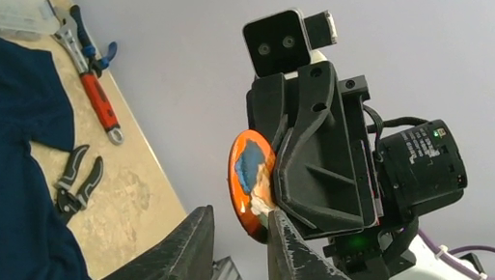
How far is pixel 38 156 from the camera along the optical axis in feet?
1.858

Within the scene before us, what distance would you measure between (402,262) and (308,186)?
0.716 feet

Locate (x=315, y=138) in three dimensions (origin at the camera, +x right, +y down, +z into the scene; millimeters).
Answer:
(39, -1, 238)

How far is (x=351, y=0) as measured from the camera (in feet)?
2.366

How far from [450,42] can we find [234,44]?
0.379 m

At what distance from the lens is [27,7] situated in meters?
0.610

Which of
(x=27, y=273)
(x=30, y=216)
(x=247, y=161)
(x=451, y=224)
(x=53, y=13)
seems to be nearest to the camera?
(x=247, y=161)

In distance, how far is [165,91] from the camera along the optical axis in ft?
2.789

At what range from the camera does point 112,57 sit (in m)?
0.817

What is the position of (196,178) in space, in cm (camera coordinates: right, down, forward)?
(-10.4, 8.0, 87.6)

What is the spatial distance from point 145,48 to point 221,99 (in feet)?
0.610

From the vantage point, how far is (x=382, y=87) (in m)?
0.738

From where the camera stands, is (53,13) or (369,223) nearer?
(369,223)

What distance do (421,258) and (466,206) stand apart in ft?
1.355

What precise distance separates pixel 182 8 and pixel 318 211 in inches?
27.18

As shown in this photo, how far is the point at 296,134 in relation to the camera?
0.663 ft

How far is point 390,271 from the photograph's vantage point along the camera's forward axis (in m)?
0.362

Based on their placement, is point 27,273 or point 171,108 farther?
point 171,108

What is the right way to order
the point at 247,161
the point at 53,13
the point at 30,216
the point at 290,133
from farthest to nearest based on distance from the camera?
the point at 53,13, the point at 30,216, the point at 290,133, the point at 247,161

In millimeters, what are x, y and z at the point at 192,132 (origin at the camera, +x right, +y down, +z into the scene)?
(-111, -14, 855)

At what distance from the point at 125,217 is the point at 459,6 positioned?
0.646 meters

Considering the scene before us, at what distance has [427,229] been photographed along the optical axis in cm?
76.5

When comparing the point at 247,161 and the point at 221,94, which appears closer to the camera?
the point at 247,161
